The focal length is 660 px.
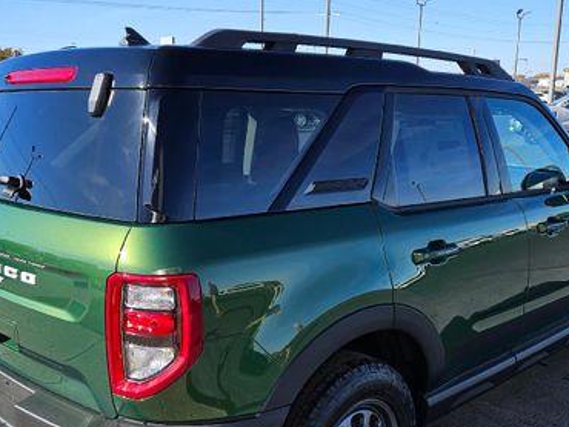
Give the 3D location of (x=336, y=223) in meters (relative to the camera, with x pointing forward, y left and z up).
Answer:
(2.31, -0.18, -0.04)

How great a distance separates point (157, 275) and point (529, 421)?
2.69 meters

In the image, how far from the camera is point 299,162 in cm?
229

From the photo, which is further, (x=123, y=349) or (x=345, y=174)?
(x=345, y=174)

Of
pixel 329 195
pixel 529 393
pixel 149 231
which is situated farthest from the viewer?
pixel 529 393

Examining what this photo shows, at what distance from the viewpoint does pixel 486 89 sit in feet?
10.6

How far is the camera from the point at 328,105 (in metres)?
2.43

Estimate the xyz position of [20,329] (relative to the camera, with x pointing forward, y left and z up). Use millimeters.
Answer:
(2254, 922, -406)

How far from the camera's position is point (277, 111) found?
2.27 m

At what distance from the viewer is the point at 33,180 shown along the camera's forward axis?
2.33 meters

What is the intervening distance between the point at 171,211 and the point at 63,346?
23.1 inches

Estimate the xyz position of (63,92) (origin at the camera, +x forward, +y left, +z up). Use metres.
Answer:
(2.30, 0.77, 0.42)

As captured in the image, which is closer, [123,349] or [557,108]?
[123,349]

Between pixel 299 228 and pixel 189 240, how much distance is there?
43 cm

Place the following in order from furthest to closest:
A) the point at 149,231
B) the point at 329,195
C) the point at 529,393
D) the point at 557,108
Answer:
the point at 557,108, the point at 529,393, the point at 329,195, the point at 149,231

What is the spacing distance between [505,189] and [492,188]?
0.38 feet

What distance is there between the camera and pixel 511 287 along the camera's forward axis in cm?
316

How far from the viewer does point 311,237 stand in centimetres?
220

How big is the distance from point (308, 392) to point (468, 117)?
1.55 meters

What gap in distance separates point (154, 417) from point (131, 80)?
102cm

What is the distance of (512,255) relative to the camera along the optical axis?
3141mm

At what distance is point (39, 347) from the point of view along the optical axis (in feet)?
7.15

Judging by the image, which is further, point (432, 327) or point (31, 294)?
point (432, 327)
